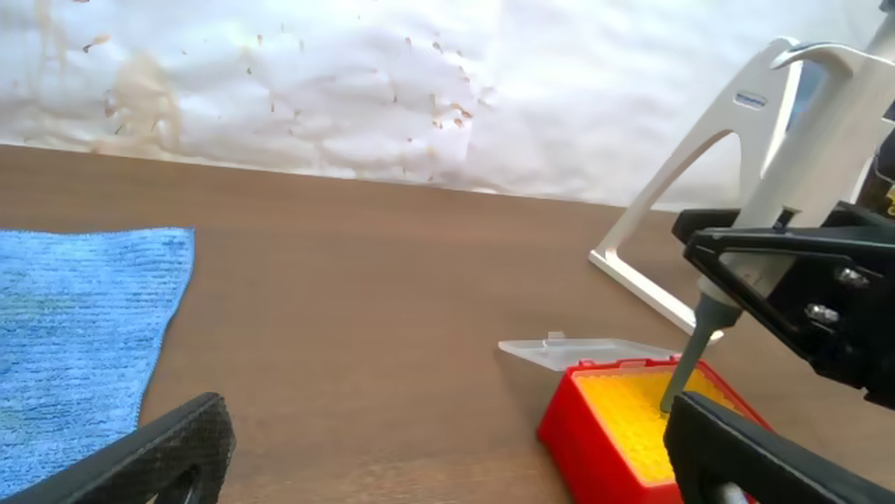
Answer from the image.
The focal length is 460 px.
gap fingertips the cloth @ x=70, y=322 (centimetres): 31.1
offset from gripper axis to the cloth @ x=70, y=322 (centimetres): 25.1 to the left; 9.7 down
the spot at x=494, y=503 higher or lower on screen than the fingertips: lower
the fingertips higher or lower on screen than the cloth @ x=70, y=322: lower
